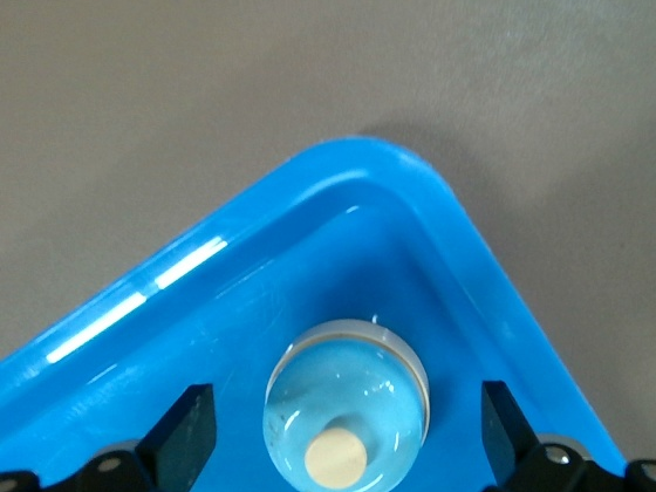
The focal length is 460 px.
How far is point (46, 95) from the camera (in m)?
0.187
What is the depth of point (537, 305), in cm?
18.0
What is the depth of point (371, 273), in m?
0.181
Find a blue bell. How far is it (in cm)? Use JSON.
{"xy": [348, 415], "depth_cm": 15.2}
